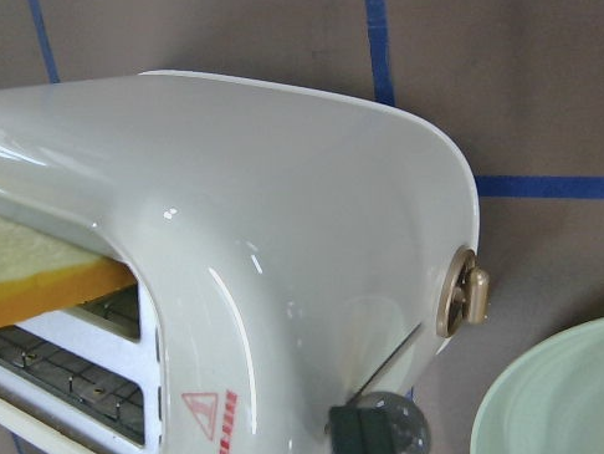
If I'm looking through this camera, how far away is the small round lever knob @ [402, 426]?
around 15.3 cm
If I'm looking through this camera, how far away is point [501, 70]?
around 24.8 cm
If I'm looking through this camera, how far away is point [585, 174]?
around 24.4 cm
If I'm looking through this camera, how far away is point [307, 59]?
around 29.5 cm
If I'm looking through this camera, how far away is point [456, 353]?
around 30.8 cm
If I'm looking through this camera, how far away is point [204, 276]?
around 14.8 cm
